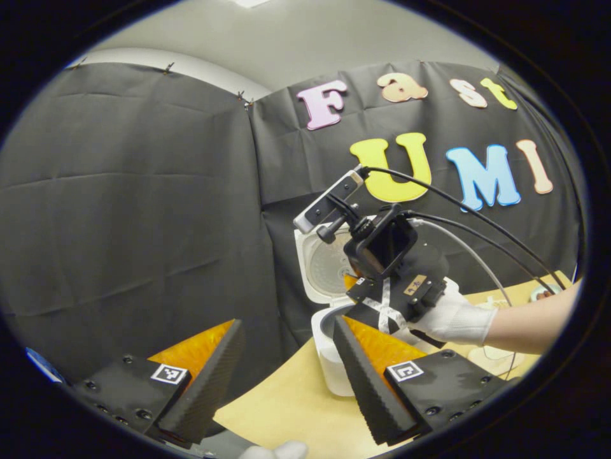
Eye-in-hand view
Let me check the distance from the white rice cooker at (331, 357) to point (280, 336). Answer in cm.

approx 82.3 centimeters

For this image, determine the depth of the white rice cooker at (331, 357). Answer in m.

Its depth is about 0.328 meters.

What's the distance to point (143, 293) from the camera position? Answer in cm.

51.8 centimeters or so.

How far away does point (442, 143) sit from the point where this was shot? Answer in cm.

Maybe 69.7 centimeters.

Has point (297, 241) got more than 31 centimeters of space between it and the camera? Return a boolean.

True

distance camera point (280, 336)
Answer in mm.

Looks like 1014 millimeters.

